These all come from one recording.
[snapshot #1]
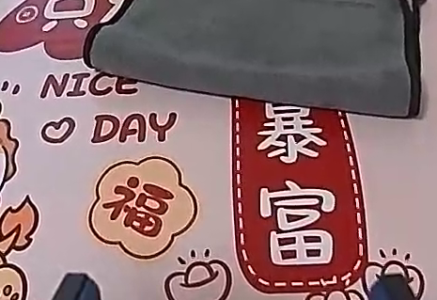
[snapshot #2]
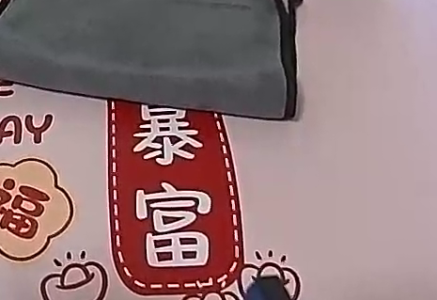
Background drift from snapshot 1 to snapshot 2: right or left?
Left.
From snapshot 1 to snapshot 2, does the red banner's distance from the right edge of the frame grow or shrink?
Grow.
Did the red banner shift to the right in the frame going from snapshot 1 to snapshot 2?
No.
